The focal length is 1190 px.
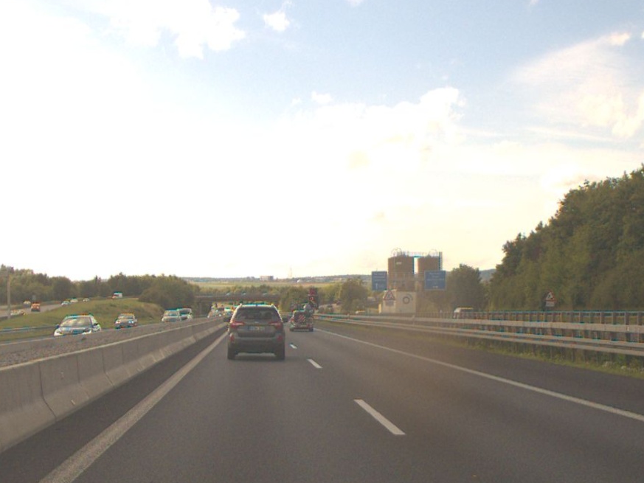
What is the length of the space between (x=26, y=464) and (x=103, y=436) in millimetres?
2655

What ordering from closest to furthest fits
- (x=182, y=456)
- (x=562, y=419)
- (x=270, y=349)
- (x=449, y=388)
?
(x=182, y=456) → (x=562, y=419) → (x=449, y=388) → (x=270, y=349)

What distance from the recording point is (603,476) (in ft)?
36.4

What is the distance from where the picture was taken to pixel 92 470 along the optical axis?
444 inches

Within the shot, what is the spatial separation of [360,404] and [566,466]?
790 cm

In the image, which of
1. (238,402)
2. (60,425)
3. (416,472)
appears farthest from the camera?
(238,402)

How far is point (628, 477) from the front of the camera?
36.8 feet

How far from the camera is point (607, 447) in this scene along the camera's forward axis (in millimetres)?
13663

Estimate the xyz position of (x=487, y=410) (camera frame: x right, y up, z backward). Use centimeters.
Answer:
(261, -253, -1873)

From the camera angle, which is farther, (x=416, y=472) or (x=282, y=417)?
(x=282, y=417)

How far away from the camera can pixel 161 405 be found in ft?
63.5

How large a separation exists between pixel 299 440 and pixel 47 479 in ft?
13.7

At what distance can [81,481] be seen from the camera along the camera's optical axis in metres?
10.7

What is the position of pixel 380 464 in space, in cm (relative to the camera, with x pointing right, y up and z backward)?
(59, -215, -1199)

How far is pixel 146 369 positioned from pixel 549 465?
18.8 m

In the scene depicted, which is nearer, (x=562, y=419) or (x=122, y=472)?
(x=122, y=472)

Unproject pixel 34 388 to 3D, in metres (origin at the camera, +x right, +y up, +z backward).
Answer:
(-3.74, -1.82, -15.30)

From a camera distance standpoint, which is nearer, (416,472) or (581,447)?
(416,472)

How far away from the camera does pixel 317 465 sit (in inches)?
470

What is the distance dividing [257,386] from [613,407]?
8274mm

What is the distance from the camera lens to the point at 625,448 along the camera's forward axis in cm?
1367

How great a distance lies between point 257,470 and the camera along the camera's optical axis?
1154 centimetres

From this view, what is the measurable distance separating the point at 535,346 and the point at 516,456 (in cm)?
3048
